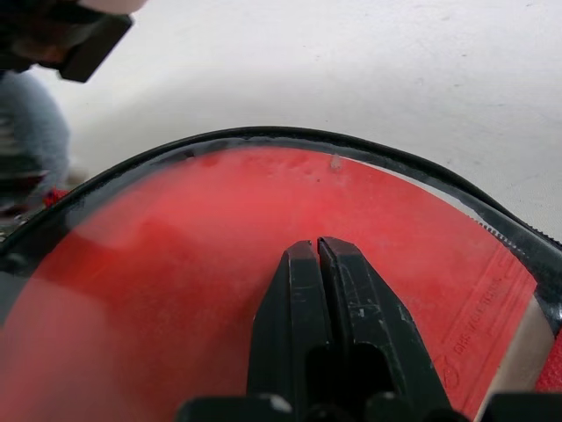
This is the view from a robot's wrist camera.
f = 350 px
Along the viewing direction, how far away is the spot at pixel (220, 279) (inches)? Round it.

It's 4in away.

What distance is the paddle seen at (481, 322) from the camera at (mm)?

Roughly 100mm from the viewpoint.

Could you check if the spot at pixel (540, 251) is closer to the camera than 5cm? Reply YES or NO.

NO

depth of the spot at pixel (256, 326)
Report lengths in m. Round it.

0.07m, roughly.

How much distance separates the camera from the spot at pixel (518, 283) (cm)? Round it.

11cm, roughly.

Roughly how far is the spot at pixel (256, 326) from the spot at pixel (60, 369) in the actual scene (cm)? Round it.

It comes to 8cm.

